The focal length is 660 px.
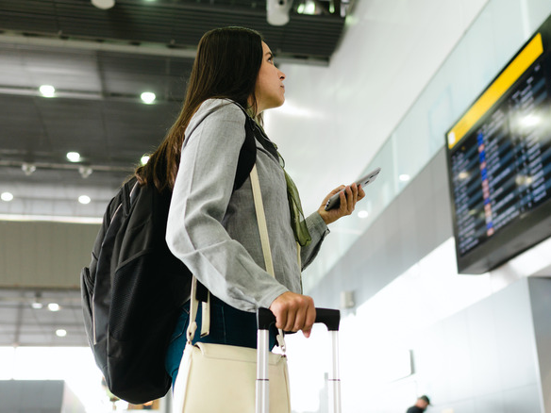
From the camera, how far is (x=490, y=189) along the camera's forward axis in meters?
4.22

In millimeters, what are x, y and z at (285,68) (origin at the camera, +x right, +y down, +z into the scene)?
(176, -2432, 11618)

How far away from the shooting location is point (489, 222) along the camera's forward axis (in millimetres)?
4240

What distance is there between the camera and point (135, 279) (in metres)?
1.15

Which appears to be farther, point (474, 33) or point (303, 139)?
point (303, 139)

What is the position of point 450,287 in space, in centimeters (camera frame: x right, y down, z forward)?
(139, 64, 519)

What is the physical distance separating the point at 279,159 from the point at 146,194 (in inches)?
11.7

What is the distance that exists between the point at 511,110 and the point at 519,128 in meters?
0.16

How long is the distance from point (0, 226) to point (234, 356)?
1702 centimetres

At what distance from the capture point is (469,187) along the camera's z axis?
14.9ft

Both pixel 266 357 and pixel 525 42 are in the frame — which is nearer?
pixel 266 357

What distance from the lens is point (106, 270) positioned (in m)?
1.25

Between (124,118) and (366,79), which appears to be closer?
(366,79)

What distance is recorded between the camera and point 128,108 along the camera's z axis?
11.7 meters

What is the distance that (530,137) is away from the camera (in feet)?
12.3

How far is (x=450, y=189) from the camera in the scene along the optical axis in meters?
4.81

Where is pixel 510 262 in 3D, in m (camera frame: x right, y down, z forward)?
(1.59, 0.38, 4.41)

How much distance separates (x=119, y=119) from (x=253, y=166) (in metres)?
11.3

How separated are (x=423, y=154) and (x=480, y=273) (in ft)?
4.55

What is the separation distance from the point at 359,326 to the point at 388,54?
302 centimetres

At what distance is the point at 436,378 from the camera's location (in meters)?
5.33

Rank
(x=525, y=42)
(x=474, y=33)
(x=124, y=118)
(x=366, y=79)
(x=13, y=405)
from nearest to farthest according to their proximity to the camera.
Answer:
(x=525, y=42)
(x=474, y=33)
(x=366, y=79)
(x=124, y=118)
(x=13, y=405)

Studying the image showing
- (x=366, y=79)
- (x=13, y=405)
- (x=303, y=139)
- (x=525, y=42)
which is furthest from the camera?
(x=13, y=405)
